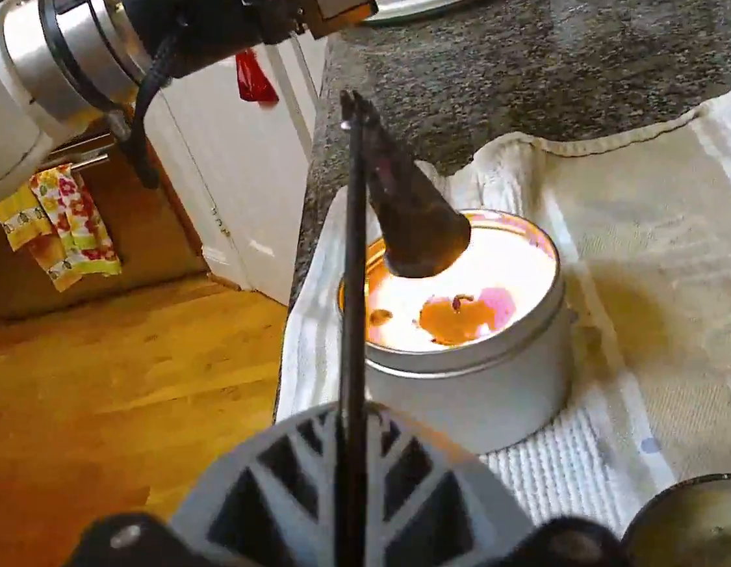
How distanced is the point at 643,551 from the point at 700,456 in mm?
61

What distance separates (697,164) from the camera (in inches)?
12.56

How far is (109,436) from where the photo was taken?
1.633m

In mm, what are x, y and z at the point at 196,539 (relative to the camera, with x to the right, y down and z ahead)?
(-22, 34, 81)

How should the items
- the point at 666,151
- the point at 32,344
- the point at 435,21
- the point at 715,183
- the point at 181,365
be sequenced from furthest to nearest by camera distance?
1. the point at 32,344
2. the point at 181,365
3. the point at 435,21
4. the point at 666,151
5. the point at 715,183

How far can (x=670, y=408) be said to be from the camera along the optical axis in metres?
0.211

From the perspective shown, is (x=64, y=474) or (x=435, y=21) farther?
(x=64, y=474)

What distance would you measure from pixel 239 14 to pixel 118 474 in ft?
4.822

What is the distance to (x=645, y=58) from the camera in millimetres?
443

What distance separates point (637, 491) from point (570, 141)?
0.753 feet

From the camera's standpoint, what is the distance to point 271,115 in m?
1.293

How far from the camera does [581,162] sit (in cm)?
35.4

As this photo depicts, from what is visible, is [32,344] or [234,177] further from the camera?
[32,344]

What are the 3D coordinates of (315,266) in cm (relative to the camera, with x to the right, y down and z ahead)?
(-2.7, -0.8, 34.0)

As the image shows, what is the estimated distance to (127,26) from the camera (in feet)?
0.941

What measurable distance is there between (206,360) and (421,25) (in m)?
1.312

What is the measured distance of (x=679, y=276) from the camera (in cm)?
25.3

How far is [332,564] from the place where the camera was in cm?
8.1

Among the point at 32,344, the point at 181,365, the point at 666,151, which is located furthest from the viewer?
the point at 32,344

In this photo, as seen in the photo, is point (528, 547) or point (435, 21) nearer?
point (528, 547)

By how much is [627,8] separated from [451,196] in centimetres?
32.3

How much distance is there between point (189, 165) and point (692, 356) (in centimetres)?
169.3

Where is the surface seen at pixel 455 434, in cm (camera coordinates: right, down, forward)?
(3.1, 5.1, 21.5)
